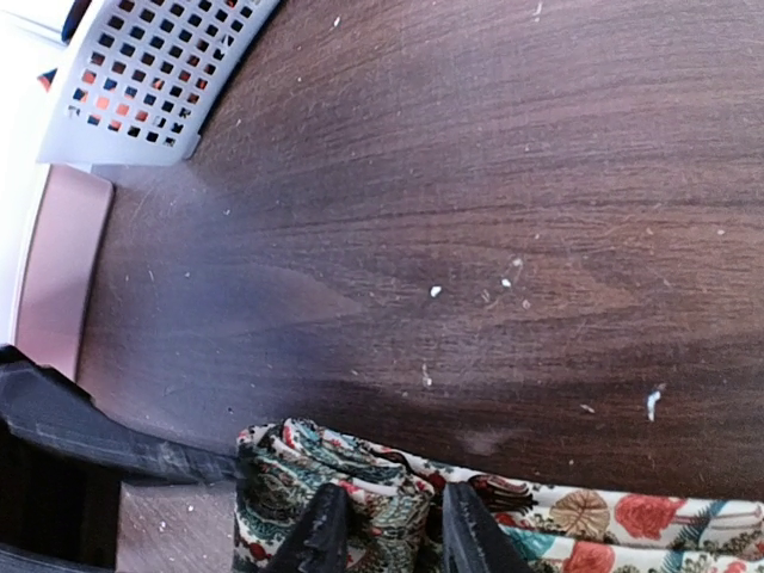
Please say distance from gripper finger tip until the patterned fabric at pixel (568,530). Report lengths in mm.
44
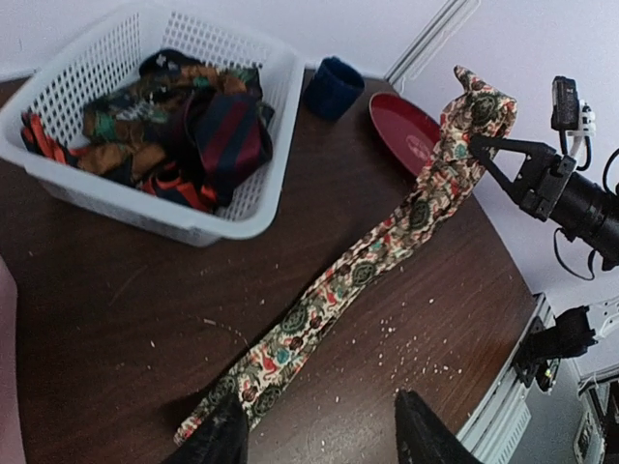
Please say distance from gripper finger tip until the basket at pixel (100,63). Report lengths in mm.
419
